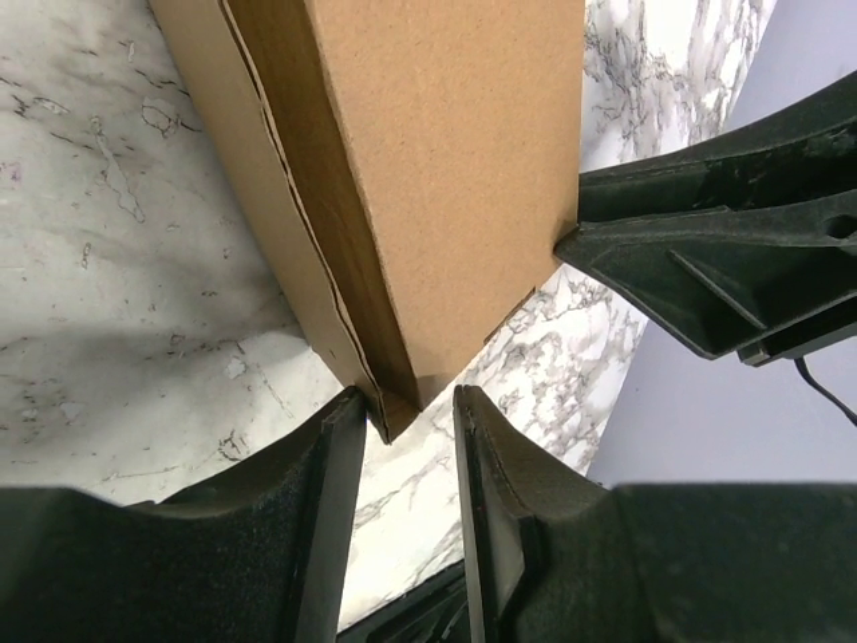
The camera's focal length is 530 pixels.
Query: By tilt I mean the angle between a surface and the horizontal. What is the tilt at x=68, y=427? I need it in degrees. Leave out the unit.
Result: 0
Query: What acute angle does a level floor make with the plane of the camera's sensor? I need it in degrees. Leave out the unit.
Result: 57
